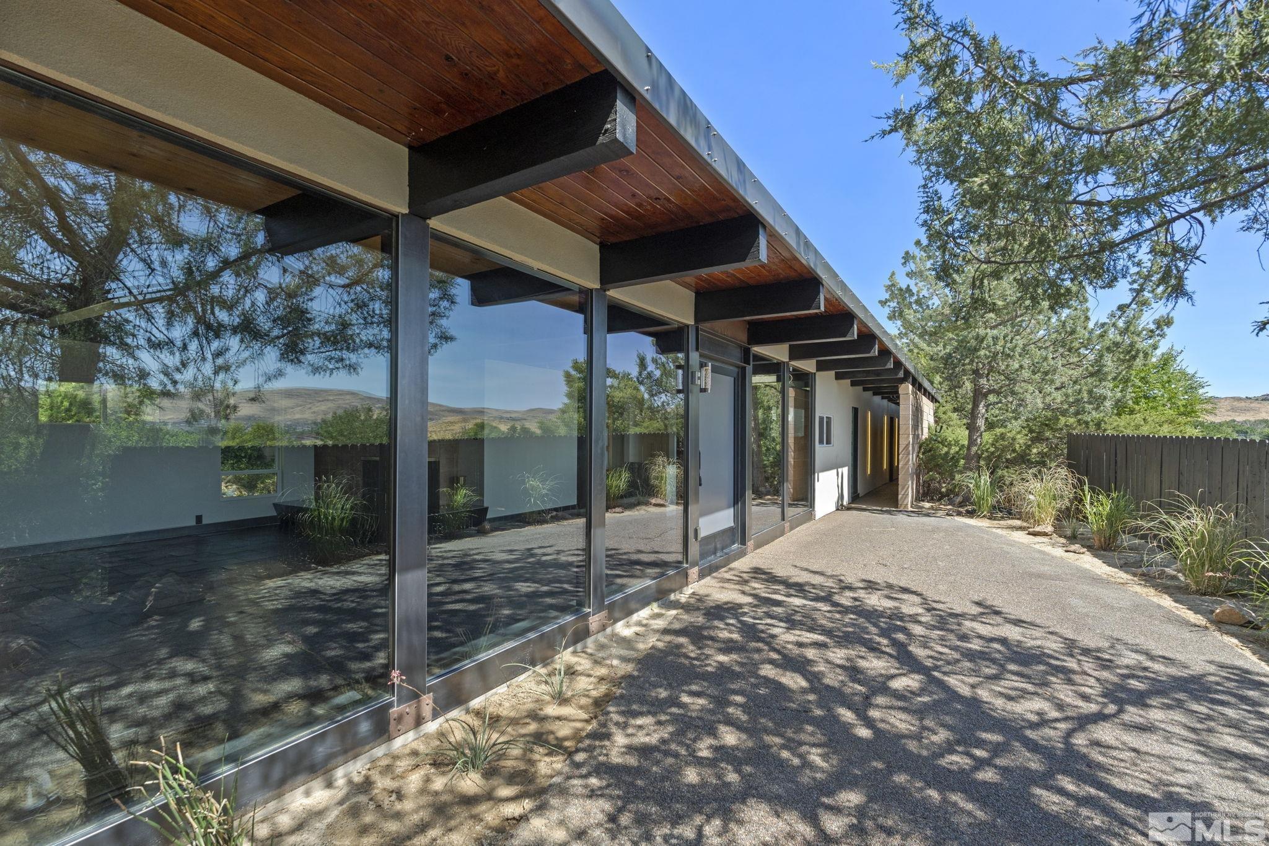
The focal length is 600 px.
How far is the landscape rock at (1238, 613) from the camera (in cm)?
435.9
